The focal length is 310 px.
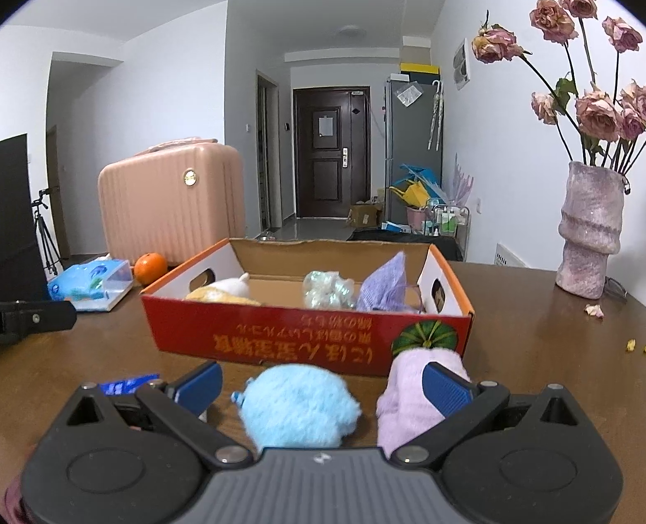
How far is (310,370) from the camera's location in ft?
0.728

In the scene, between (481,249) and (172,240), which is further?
(481,249)

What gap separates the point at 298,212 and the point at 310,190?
0.406 meters

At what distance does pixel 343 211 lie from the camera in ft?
15.726

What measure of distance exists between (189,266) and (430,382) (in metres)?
0.339

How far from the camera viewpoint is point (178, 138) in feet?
8.429

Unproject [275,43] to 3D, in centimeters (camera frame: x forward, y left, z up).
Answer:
(338.5, 63.9, 300.3)

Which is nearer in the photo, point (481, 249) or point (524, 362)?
point (524, 362)

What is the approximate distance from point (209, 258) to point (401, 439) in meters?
0.355

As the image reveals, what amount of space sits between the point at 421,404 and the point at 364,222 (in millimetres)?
4154

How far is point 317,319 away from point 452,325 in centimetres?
11.3

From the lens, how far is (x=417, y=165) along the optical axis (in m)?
2.769

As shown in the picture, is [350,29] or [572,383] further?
[350,29]

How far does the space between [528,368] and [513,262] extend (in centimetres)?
107.1

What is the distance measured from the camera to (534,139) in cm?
93.1

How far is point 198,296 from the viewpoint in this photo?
302 millimetres

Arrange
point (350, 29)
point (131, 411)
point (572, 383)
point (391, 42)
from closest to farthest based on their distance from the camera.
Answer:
1. point (131, 411)
2. point (572, 383)
3. point (350, 29)
4. point (391, 42)

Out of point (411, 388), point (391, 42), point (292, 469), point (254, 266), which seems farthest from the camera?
point (391, 42)

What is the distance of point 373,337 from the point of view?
9.82 inches

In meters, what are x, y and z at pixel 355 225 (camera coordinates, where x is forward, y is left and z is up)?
(4.270, -0.444, 0.509)

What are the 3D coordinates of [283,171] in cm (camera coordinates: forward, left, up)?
(415.0, 55.1, 127.3)

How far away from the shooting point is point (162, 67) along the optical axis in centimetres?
233.7

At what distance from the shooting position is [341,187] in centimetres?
466.2
